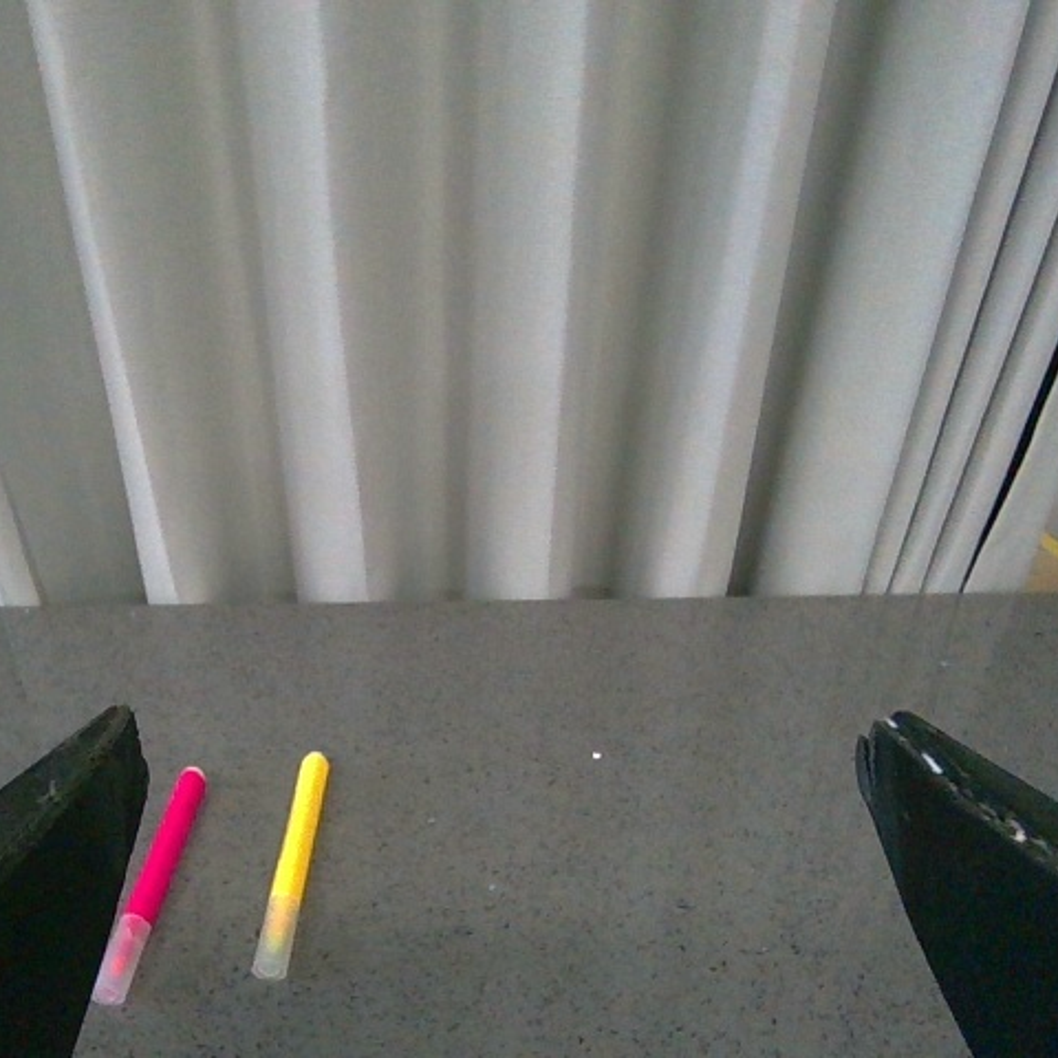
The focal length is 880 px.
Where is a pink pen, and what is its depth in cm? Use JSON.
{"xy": [144, 904], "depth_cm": 40.9}
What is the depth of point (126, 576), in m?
0.712
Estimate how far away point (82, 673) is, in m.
0.591
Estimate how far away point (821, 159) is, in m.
0.533
